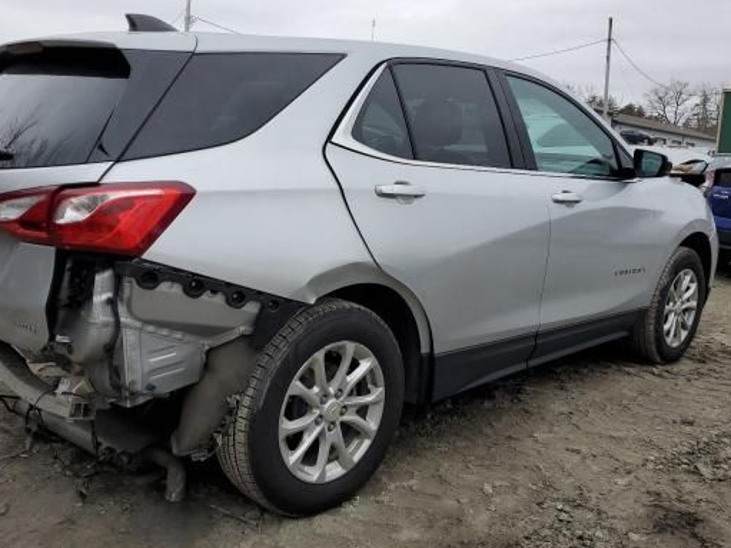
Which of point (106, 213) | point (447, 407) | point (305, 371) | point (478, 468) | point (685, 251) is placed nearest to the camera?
point (106, 213)

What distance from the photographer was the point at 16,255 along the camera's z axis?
228 cm

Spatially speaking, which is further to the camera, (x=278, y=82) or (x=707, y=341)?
(x=707, y=341)

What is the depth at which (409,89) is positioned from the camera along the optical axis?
307cm

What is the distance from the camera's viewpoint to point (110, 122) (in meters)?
2.31

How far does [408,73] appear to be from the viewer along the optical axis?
3.10 m

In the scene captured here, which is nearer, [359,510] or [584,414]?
[359,510]

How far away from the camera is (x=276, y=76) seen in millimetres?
2647

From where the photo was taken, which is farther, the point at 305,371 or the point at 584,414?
the point at 584,414

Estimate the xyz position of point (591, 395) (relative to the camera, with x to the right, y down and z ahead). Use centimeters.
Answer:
(125, 67, 423)

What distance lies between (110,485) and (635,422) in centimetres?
254

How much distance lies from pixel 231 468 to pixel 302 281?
0.67 metres

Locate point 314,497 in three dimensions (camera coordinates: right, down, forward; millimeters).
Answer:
(-184, 793, 2706)

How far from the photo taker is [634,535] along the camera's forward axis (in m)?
2.79

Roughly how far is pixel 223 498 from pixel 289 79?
1571mm

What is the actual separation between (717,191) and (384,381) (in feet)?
20.4

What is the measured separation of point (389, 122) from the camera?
2.94 meters

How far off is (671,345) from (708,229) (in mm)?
808

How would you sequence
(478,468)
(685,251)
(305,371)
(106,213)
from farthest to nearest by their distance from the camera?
1. (685,251)
2. (478,468)
3. (305,371)
4. (106,213)

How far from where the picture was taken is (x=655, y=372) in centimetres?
468

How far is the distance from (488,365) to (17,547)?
1.98 meters

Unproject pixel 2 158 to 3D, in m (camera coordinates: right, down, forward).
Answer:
(-1.17, -0.37, 2.42)

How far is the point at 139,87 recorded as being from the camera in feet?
7.77
